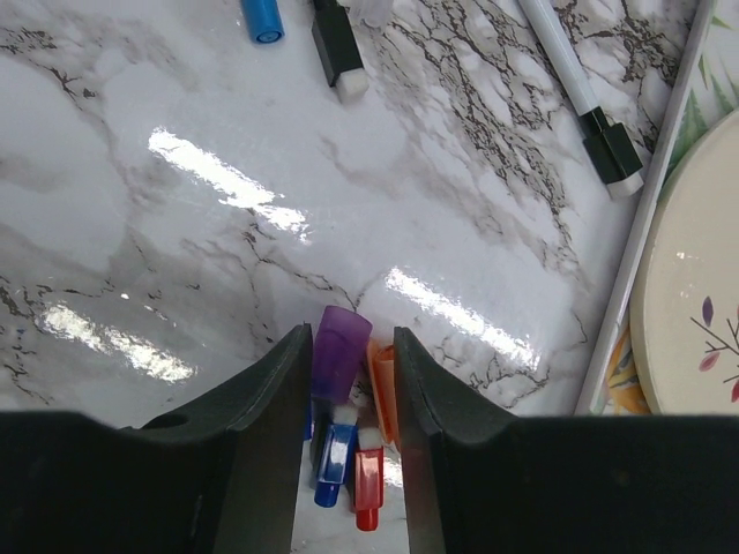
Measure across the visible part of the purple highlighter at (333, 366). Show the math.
Physical span ≈ 3.3 cm
Opposite edges: (324, 399), (350, 311)
Span in the image = √((350 − 324)² + (399 − 311)²) = 92 px
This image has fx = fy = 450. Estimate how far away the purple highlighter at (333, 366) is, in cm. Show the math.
Distance = focal length × physical span / span in the image = 450 × 3.3 / 92 = 16.1 cm
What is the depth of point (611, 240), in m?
0.21
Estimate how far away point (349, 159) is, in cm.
17.6
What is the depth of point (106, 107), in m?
0.15
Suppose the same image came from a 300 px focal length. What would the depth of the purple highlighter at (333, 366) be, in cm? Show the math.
Distance = focal length × physical span / span in the image = 300 × 3.3 / 92 = 10.8 cm
